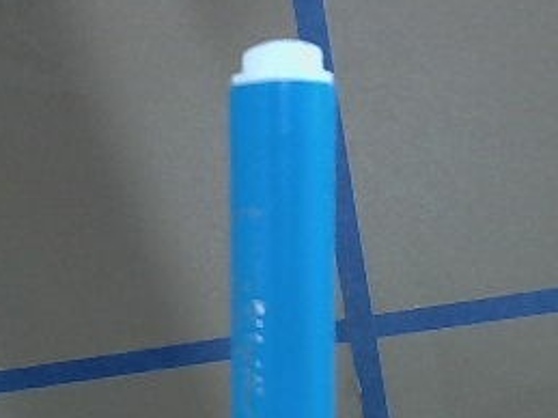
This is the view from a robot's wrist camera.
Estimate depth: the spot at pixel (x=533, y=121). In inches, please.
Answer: 13.7 inches
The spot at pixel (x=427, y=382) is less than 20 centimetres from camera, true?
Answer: no
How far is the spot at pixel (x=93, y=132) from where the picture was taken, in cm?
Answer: 34.7 centimetres
